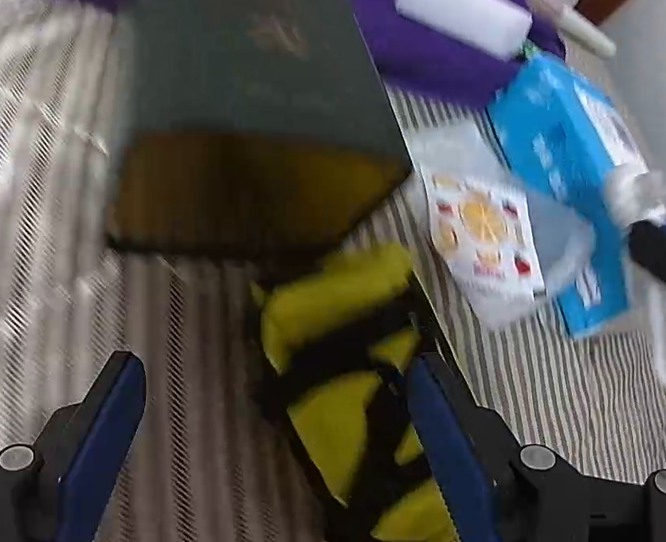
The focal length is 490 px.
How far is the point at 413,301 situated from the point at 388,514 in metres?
0.07

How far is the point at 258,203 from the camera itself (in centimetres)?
13.4

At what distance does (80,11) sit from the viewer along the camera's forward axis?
0.18 m

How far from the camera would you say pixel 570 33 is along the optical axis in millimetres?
517

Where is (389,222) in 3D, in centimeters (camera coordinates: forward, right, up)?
(20.9, 2.4, 2.0)

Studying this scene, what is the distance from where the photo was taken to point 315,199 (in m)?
0.14

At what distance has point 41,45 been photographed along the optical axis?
0.16 meters

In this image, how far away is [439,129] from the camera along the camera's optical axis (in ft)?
0.83

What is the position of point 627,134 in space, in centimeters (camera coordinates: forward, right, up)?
(27.0, 19.5, 8.4)

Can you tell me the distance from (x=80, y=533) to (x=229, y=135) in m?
0.09

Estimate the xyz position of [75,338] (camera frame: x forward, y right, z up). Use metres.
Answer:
(0.128, -0.074, -0.021)

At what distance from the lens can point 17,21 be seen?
0.16 meters

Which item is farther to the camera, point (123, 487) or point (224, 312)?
point (224, 312)

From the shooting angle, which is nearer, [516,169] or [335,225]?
[335,225]

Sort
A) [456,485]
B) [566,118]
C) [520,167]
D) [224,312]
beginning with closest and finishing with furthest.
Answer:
[456,485] → [224,312] → [566,118] → [520,167]

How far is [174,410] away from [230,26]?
0.11m

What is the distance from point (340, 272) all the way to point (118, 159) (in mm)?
72

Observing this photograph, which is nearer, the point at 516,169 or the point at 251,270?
the point at 251,270

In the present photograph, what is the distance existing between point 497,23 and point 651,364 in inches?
9.77

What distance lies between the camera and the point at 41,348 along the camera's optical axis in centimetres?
12.1

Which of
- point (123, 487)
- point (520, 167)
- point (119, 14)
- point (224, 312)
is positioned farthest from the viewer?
point (520, 167)

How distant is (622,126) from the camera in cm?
27.2

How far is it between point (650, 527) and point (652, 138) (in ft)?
2.46
